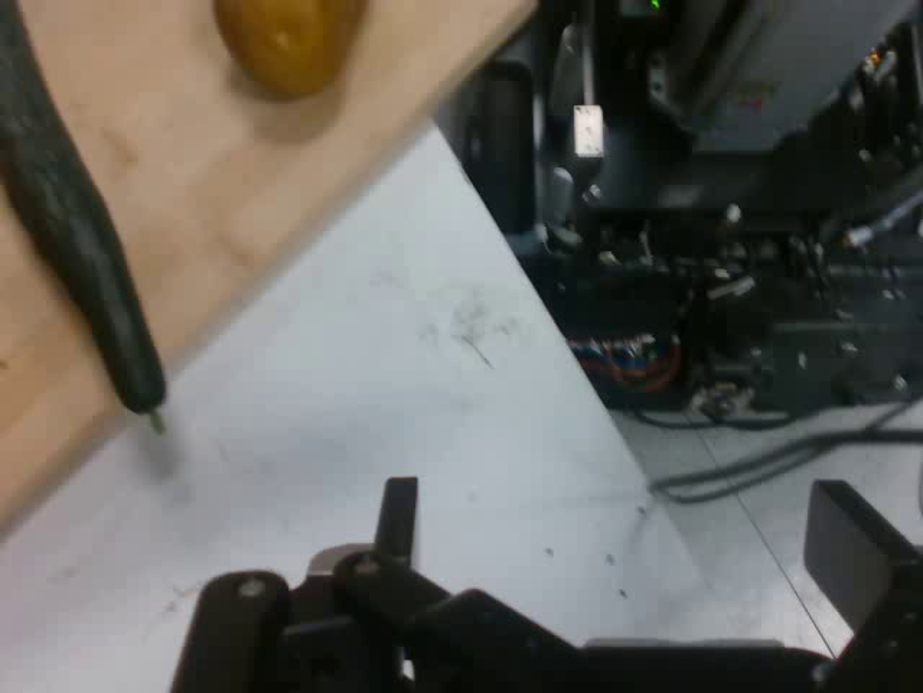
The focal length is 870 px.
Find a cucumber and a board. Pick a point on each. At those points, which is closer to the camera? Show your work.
Cucumber: at (72, 247), depth ≈ 35.3 cm
Board: at (217, 172), depth ≈ 39.2 cm
Depths: 35.3 < 39.2
Closer to the camera: cucumber
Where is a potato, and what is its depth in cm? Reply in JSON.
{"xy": [289, 36], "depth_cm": 35.8}
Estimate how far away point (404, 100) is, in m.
0.400
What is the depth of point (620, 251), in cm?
74.8
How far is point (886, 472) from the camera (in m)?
0.929
